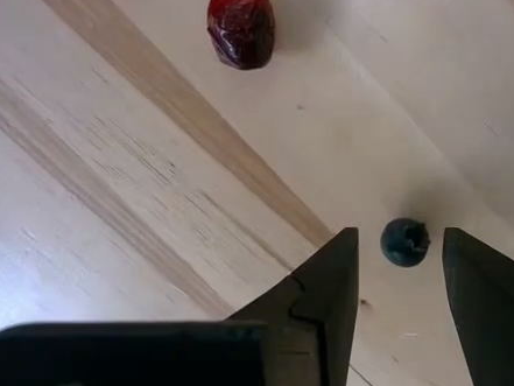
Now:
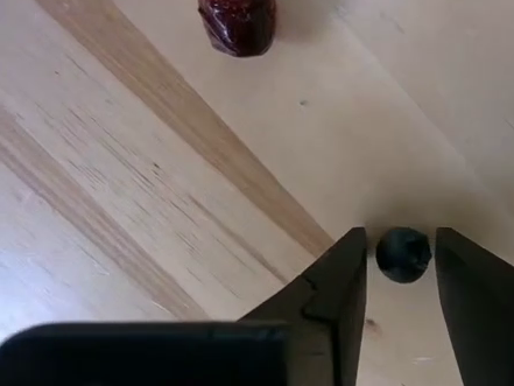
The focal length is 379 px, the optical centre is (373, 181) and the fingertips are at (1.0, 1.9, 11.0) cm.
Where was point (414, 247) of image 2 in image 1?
[413, 234]
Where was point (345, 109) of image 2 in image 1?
[338, 112]
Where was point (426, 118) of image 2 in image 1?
[411, 120]
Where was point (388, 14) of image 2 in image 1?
[375, 27]
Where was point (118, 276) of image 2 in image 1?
[142, 265]
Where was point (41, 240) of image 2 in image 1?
[74, 232]
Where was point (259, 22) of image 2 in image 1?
[260, 40]
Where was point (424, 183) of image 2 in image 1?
[412, 178]
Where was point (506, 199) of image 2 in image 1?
[486, 192]
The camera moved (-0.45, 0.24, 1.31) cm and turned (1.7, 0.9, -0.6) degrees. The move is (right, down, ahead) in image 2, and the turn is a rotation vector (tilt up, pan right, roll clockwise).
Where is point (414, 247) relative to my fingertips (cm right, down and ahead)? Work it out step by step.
Same point in image 1: (413, 234)
Lens distortion: small
Without the rotation = (413, 234) rotated by (-1.7, -0.9, 0.6) degrees = (407, 246)
Disparity in x = 407 - 414 = -7 px, too small to triangulate
Depth: about 10.5 cm
Right of the camera = (x - centre x) * depth / focal length = (414 - 373) * 10.5 / 379 = 1.1 cm
Down from the camera = (y - centre y) * depth / focal length = (247 - 181) * 10.5 / 379 = 1.8 cm
Offset = (right, down, depth) - fingertips = (1.1, 1.8, 10.5) - (1.0, 1.9, 11.0) = (0.1, -0.1, -0.5) cm
Would closing now pinch that exact spot? yes
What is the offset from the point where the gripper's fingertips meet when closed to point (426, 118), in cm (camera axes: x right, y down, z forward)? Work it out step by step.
Same point in image 1: (411, 120)
Lens distortion: small
Without the rotation = (411, 120) rotated by (-1.7, -0.9, 0.6) degrees = (405, 132)
Disparity in x = 405 - 426 = -21 px
Pixels from centre = 405 - 373 = 32 px
Depth = (focal length * move right - pixels from centre * move ahead) / disparity = (379 * (-0.45) - 32 * 1.31) / (-21) = (-170.55 - 41.92) / (-21) = -212.47 / (-21) = 10.1 cm
Right of the camera = (x - centre x) * depth / focal length = (426 - 373) * 10.1 / 379 = 1.4 cm
Down from the camera = (y - centre y) * depth / focal length = (118 - 181) * 10.1 / 379 = -1.7 cm
Offset = (right, down, depth) - fingertips = (1.4, -1.7, 10.1) - (1.0, 1.9, 11.0) = (0.4, -3.6, -0.9) cm
Would closing now pinch that exact spot? no
